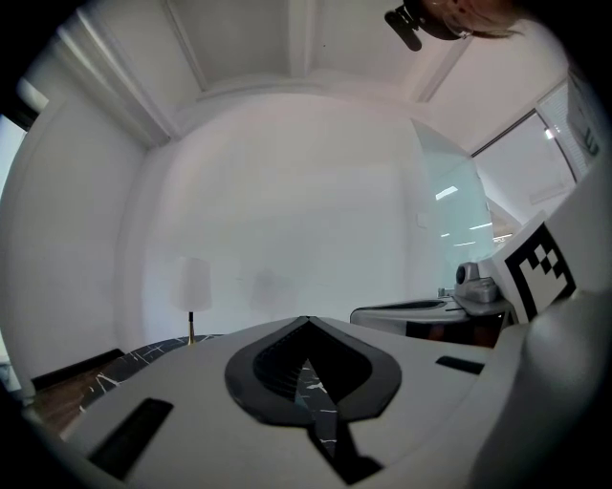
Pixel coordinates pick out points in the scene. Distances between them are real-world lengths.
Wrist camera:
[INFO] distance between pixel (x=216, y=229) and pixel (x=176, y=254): 0.319 m.
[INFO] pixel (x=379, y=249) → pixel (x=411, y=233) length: 0.256 m.
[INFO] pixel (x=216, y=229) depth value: 0.724 m.
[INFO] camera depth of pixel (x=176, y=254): 0.697 m.
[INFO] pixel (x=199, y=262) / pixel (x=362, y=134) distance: 1.226 m.
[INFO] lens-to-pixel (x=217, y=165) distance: 0.784 m.
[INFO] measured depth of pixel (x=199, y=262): 0.421 m.
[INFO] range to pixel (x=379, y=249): 0.733 m.
